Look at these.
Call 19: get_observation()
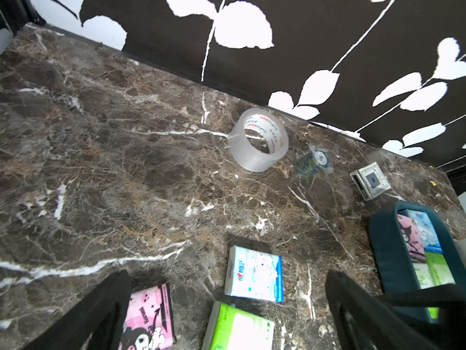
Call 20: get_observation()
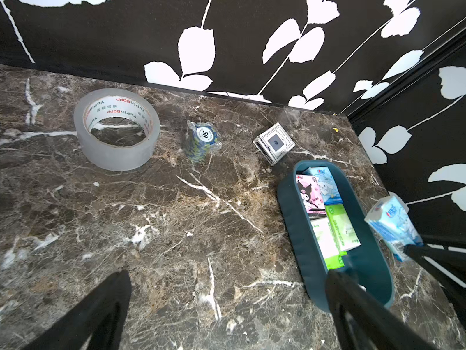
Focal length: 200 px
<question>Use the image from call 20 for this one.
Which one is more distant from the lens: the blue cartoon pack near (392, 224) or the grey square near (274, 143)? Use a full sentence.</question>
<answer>Checking the blue cartoon pack near (392, 224) against the grey square near (274, 143), the farther from the camera turns out to be the grey square.</answer>
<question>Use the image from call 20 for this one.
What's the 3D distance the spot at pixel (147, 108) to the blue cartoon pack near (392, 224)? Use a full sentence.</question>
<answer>Measured point to point, the spot at pixel (147, 108) and the blue cartoon pack near (392, 224) are 378 millimeters apart.</answer>
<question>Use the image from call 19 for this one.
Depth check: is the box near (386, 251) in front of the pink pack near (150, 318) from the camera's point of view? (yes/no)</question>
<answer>No</answer>
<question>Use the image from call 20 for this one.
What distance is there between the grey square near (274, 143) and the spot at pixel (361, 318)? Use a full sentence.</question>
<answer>The 3D distance between the grey square near (274, 143) and the spot at pixel (361, 318) comes to 370 millimeters.</answer>
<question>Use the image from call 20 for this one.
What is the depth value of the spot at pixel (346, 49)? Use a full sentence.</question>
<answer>Relative to the camera, the spot at pixel (346, 49) sits at a depth of 457 millimeters.</answer>
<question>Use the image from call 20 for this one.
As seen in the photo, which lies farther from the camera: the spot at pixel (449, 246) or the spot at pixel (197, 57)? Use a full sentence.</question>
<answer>Comparing how far the spot at pixel (449, 246) and the spot at pixel (197, 57) are from the camera, the farther is the spot at pixel (197, 57).</answer>
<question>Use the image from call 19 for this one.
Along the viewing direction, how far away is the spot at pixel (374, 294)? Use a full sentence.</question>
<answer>The spot at pixel (374, 294) appears at a camera distance of 349 millimeters.</answer>
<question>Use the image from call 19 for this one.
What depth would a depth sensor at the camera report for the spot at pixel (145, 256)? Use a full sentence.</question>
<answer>The spot at pixel (145, 256) appears at a camera distance of 238 millimeters.</answer>
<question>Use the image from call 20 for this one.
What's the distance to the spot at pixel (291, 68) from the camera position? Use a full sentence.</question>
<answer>The estimated depth of the spot at pixel (291, 68) from the camera is 463 millimeters.</answer>
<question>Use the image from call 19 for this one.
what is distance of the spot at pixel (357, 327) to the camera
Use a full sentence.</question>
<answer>As far as I can tell, the spot at pixel (357, 327) is 84 millimeters from the camera.</answer>
